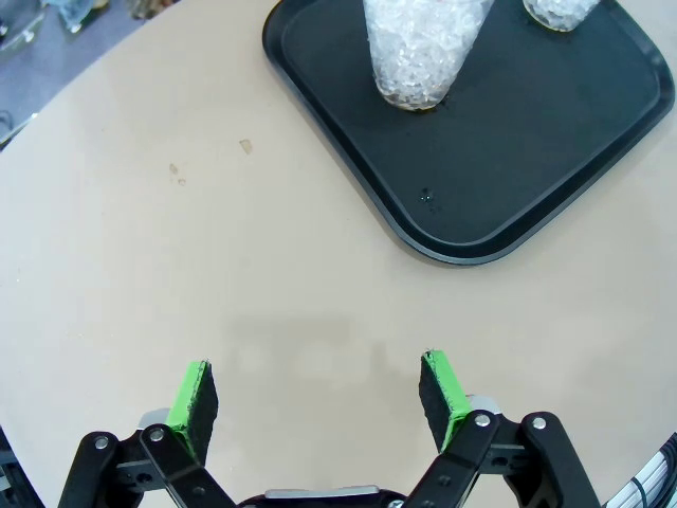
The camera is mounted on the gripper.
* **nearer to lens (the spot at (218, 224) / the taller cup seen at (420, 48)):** The taller cup seen at (420, 48)
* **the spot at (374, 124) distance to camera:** 10.0 inches
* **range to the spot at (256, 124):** 10.5 inches
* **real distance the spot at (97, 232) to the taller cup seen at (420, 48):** 10.6 inches
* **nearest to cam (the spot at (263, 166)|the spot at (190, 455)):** The spot at (190, 455)
